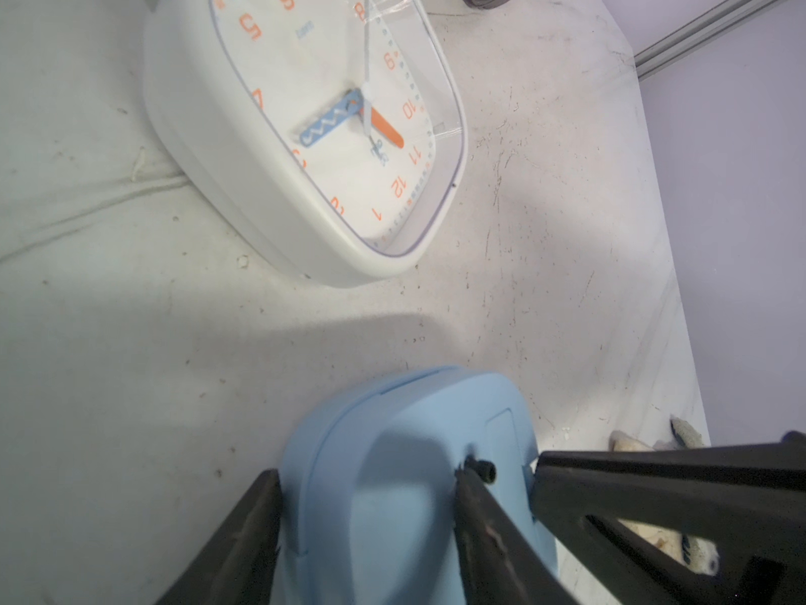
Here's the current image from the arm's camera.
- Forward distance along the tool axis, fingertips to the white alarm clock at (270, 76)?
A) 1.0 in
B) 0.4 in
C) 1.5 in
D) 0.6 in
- C)
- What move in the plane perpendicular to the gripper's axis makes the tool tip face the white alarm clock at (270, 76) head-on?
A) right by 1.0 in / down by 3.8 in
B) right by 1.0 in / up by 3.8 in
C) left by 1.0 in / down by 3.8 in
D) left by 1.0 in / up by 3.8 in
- D)
